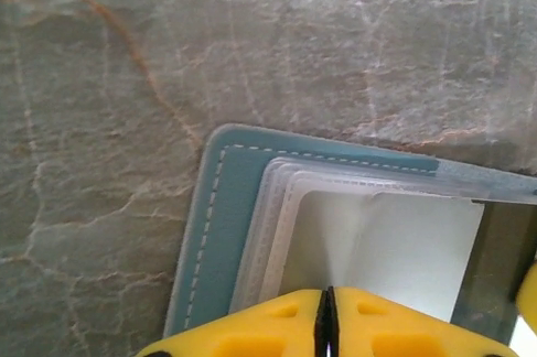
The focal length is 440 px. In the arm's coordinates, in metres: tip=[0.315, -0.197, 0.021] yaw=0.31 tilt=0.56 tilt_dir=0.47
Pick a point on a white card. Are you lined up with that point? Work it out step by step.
White card: pixel (391, 250)
Where the gripper would land: (309, 288)
Offset right in the image ≈ 0.025 m
Offset up in the image ≈ 0.002 m
Image right, in the arm's axes = (cos(yaw), sin(yaw)) = (cos(0.31), sin(0.31)) = (0.952, 0.305)
Image up, in the arm's axes = (-sin(yaw), cos(yaw)) = (-0.305, 0.952)
Move = offset right * image right + offset up * image up = 0.025 * (0.952, 0.305) + 0.002 * (-0.305, 0.952) = (0.023, 0.010) m
New position = tip + move = (0.315, -0.197) + (0.023, 0.010) = (0.338, -0.187) m
Length of the move = sqrt(0.023^2 + 0.010^2) = 0.025 m
Lined up (within 0.02 m)? 0.025 >= 0.02, so no
